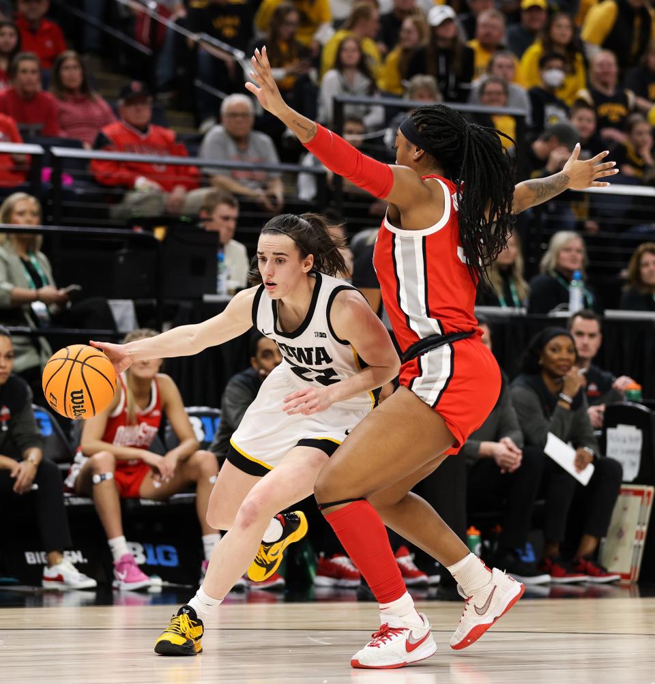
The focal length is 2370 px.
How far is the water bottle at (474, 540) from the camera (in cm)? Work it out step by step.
Edge pixels: (474, 526), (476, 555)
True size ≈ 17.5 cm
Apparent size = √((476 - 474)² + (555 - 526)²) = 29 px
Depth = focal length · true size / apparent size = 2370 · 17.5 / 29 = 1430.2 cm
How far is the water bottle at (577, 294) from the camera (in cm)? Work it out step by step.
Edge pixels: (576, 270), (576, 312)
True size ≈ 30.7 cm
Apparent size = 312 - 270 = 42 px
Depth = focal length · true size / apparent size = 2370 · 30.7 / 42 = 1732.4 cm
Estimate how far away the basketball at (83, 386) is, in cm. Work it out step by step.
Edge pixels: (42, 382), (117, 382)
True size ≈ 26.7 cm
Apparent size = 117 - 42 = 75 px
Depth = focal length · true size / apparent size = 2370 · 26.7 / 75 = 843.7 cm
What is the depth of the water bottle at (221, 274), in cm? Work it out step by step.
Edge pixels: (222, 248), (222, 295)
True size ≈ 31.8 cm
Apparent size = 295 - 248 = 47 px
Depth = focal length · true size / apparent size = 2370 · 31.8 / 47 = 1603.5 cm
